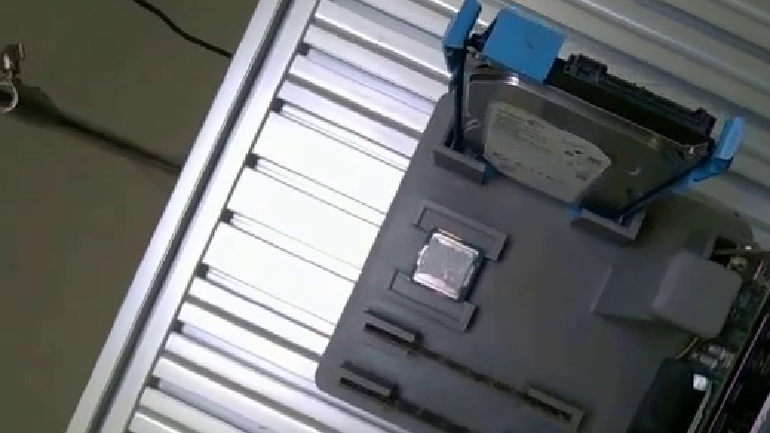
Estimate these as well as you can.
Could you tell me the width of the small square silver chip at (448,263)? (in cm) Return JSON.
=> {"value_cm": 3.6}
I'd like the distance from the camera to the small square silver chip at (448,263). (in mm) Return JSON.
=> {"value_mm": 357}
